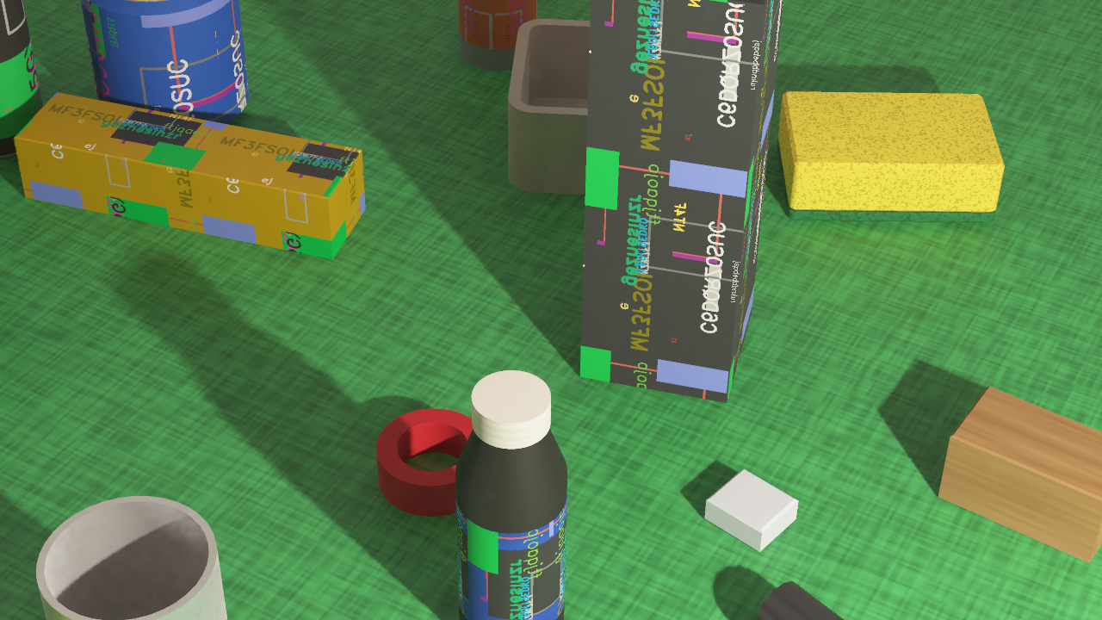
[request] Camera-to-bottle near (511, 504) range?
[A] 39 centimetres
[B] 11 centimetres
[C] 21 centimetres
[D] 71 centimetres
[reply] [D]
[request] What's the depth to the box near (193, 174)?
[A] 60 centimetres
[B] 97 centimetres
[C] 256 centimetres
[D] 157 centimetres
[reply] [B]
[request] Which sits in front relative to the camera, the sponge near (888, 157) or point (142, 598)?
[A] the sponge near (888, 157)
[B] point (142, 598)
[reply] [B]
